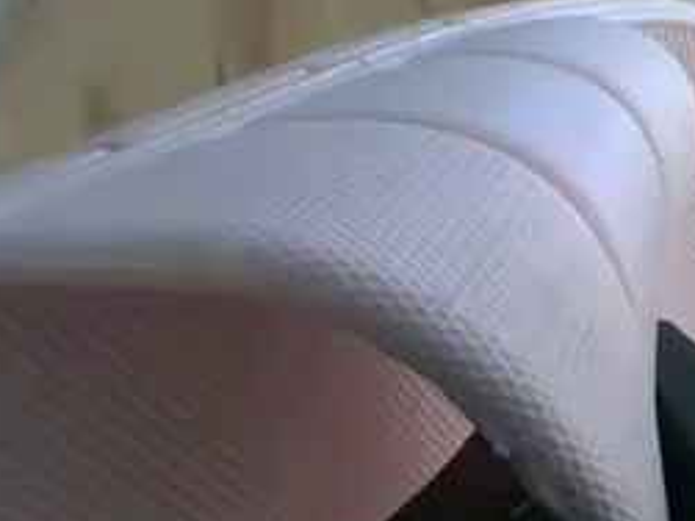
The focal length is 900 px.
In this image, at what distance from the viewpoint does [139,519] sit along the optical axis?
5.36 inches

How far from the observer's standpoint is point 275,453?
140 mm

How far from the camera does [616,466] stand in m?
0.066

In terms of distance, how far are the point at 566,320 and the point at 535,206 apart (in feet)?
0.041

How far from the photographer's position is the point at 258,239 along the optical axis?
7.6 cm

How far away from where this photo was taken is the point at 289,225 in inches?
3.02

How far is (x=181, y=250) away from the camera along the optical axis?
79 mm

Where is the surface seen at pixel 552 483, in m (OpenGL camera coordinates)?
(0.015, -0.016, -0.064)

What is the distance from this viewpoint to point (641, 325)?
0.085 meters

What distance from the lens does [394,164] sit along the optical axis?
85 millimetres

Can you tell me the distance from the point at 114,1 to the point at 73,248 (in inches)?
9.78

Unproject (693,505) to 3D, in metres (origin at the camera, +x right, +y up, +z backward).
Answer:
(0.028, -0.020, -0.070)

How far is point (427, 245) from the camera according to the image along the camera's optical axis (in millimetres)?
74

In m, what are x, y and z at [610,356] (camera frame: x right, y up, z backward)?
(0.023, -0.008, -0.076)
